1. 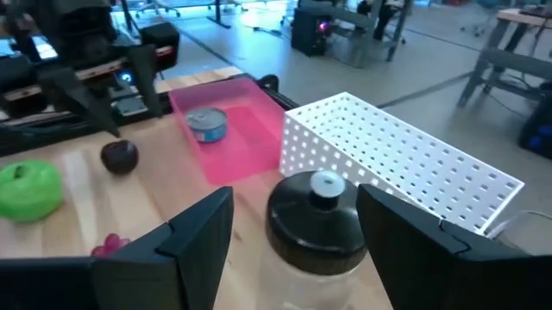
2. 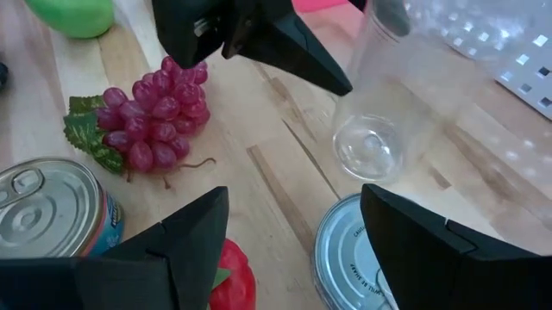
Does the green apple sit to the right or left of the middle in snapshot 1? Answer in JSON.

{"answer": "left"}

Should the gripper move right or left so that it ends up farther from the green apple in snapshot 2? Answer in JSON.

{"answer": "right"}

